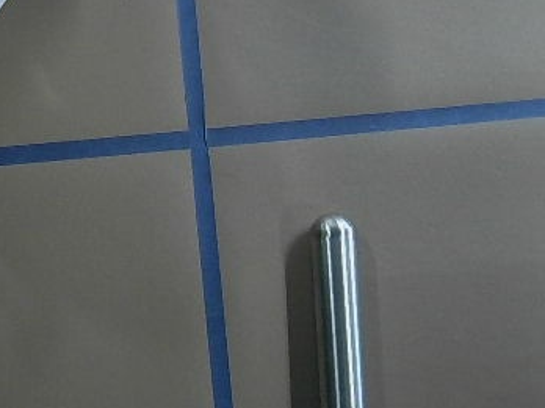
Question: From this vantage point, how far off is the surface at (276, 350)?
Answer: Roughly 0.381 m.

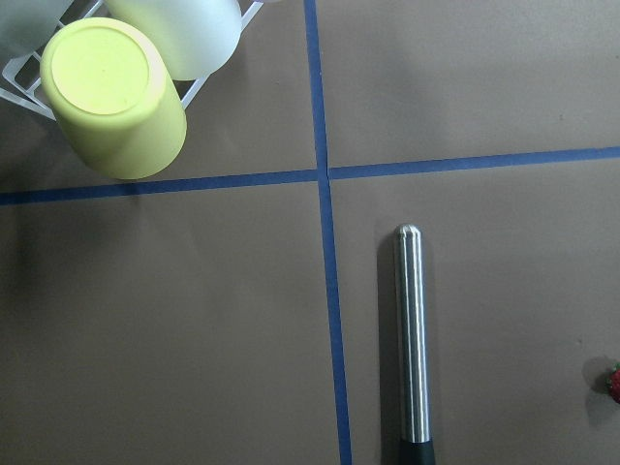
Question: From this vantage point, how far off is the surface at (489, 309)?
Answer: Roughly 0.377 m.

